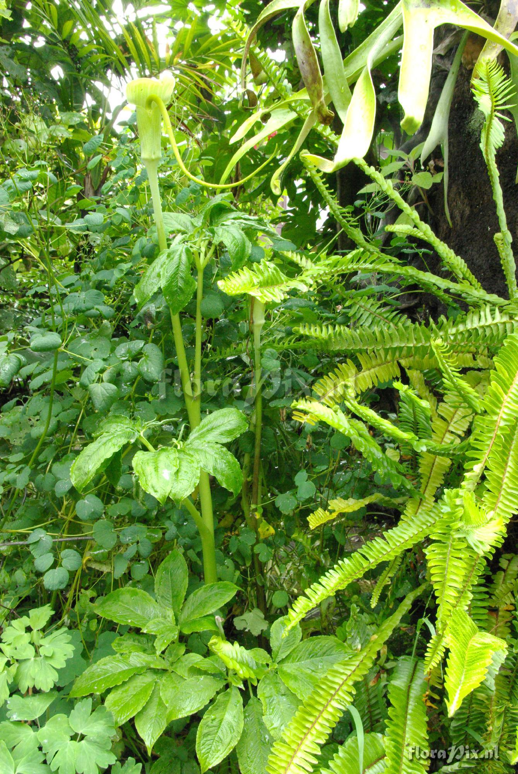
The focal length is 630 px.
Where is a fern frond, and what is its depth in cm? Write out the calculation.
Position in the image: (414, 277)
Endpoints: (335, 257), (507, 302)
Span in pixels = sqrt((507 - 335)**2 + (302 - 257)**2) = 178 px
Actual span ~ 20.2 cm
Distance from the camera = focal length * actual span / span in pixels = 630 * 20.2 / 178 = 71.5 cm
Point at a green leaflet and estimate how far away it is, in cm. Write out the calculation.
Position in the image: (112, 672)
Endpoints: (70, 691), (153, 656)
Span in pixels = sqrt((153 - 70)**2 + (691 - 656)**2) = 90 px
Actual span ~ 9.3 cm
Distance from the camera = focal length * actual span / span in pixels = 630 * 9.3 / 90 = 65.1 cm
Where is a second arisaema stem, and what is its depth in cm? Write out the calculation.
Position in the image: (257, 442)
Endpoints: (257, 298), (264, 612)
Span in pixels = sqrt((264 - 257)**2 + (612 - 298)**2) = 314 px
Actual span ~ 40.1 cm
Distance from the camera = focal length * actual span / span in pixels = 630 * 40.1 / 314 = 80.5 cm
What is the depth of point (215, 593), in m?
0.69
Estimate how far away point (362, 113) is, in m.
0.64
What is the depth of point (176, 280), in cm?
65.8
